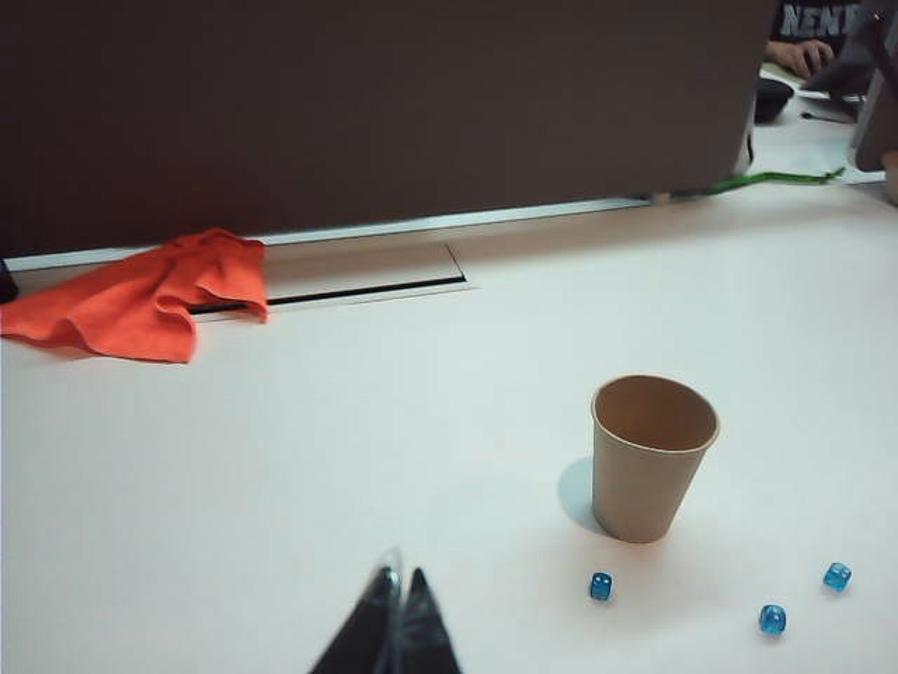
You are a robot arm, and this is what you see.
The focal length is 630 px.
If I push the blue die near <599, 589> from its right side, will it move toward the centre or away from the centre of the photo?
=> toward the centre
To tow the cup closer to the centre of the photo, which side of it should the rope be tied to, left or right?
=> left
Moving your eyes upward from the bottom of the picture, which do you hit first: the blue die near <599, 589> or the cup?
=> the blue die
